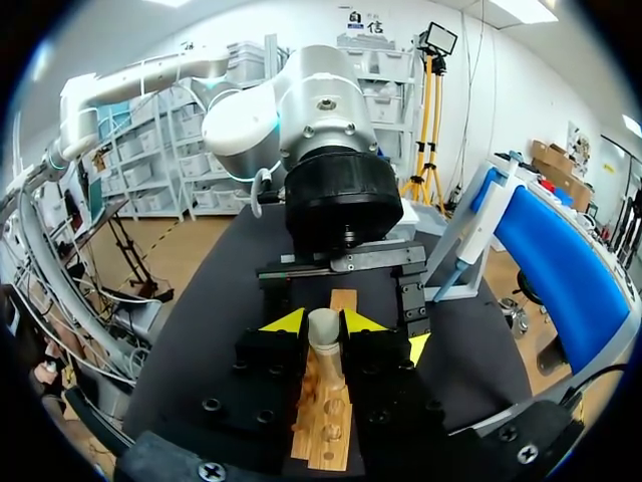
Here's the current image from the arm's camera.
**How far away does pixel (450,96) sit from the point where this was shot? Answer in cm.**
Approx. 163.7 cm

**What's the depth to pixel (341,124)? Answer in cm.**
Approx. 15.6 cm

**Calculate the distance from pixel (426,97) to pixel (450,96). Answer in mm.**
Approx. 903 mm

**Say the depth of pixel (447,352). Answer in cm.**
Approx. 26.8 cm

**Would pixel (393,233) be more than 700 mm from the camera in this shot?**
No

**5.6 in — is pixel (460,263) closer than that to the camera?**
No

